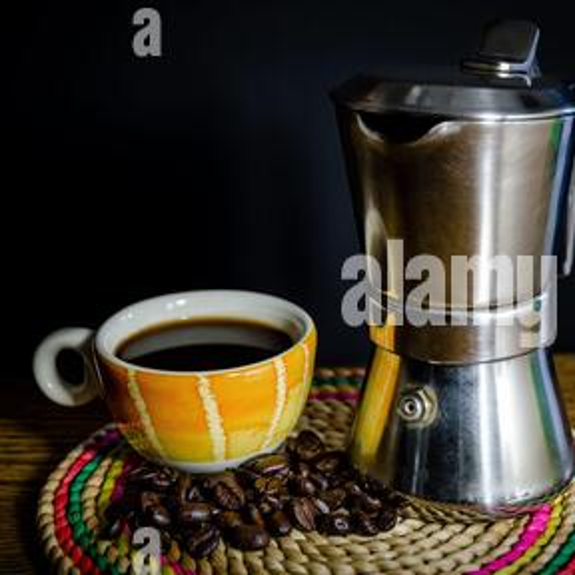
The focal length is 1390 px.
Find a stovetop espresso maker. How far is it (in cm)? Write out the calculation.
Position in the image: (472, 320)
Edges: (464, 512), (492, 24)
Size in pixels = sqrt((492 - 464)^2 + (512 - 24)^2) = 489 px
True size ≈ 16.9 cm
Depth = focal length * true size / size in pixels = 1390 * 16.9 / 489 = 48.0 cm
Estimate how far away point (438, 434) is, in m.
0.490
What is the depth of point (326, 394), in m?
0.598
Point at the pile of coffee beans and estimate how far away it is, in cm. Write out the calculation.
Position in the image: (254, 500)
Edges: (106, 512), (398, 496)
Size in pixels = sqrt((398 - 106)^2 + (512 - 496)^2) = 292 px
True size ≈ 10.6 cm
Depth = focal length * true size / size in pixels = 1390 * 10.6 / 292 = 50.5 cm
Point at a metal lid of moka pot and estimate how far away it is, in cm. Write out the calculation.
Position in the image: (472, 84)
Edges: (332, 96), (572, 84)
Size in pixels = sqrt((572 - 332)^2 + (96 - 84)^2) = 240 px
True size ≈ 7.9 cm
Depth = focal length * true size / size in pixels = 1390 * 7.9 / 240 = 45.8 cm
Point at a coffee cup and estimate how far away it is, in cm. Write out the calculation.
Position in the image: (190, 394)
Edges: (34, 372), (310, 378)
Size in pixels = sqrt((310 - 34)^2 + (378 - 372)^2) = 276 px
True size ≈ 10.1 cm
Depth = focal length * true size / size in pixels = 1390 * 10.1 / 276 = 50.9 cm
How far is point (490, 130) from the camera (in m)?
0.447
